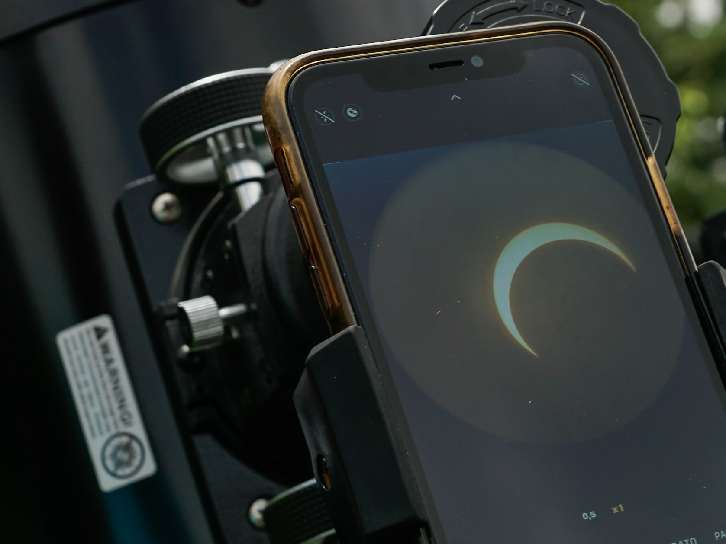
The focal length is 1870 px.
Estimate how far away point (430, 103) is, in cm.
39.8
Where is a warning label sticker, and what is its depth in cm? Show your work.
Pixel: (105, 403)
Opposite edges: (84, 321), (129, 482)
Size in pixels = √((129 − 84)² + (482 − 321)²) = 167 px
Actual size ≈ 4.0 cm
Depth = focal length × actual size ÷ size in pixels = 1870 × 4.0 ÷ 167 = 44.8 cm
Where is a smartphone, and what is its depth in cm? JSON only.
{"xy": [551, 401], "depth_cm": 37.6}
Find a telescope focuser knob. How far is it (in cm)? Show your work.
Pixel: (212, 134)
Opposite edges: (142, 132), (266, 141)
Size in pixels = √((266 − 142)² + (141 − 132)²) = 124 px
Actual size ≈ 2.8 cm
Depth = focal length × actual size ÷ size in pixels = 1870 × 2.8 ÷ 124 = 42.2 cm
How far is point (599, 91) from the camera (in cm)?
41.0
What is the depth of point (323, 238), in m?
0.364
